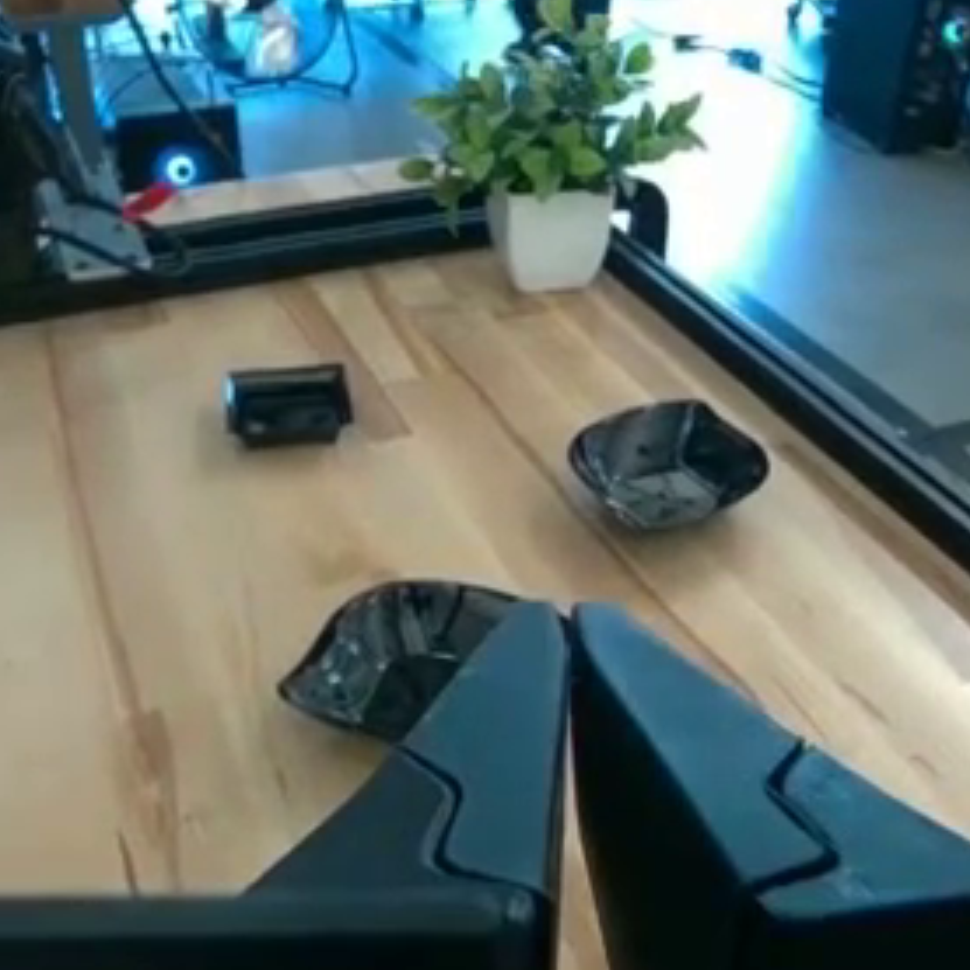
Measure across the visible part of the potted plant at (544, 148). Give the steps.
Actual size ~ 13.2 cm
Opposite edges: (487, 208), (643, 47)
Apparent size = sqrt((643 - 487)**2 + (208 - 47)**2) = 224 px
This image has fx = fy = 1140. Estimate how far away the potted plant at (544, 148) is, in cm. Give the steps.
Depth = focal length * actual size / apparent size = 1140 * 13.2 / 224 = 67.2 cm
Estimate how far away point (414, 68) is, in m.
4.06
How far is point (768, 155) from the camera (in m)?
3.48
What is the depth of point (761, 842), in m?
0.06
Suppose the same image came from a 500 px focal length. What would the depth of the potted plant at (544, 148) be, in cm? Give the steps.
Depth = focal length * actual size / apparent size = 500 * 13.2 / 224 = 29.5 cm
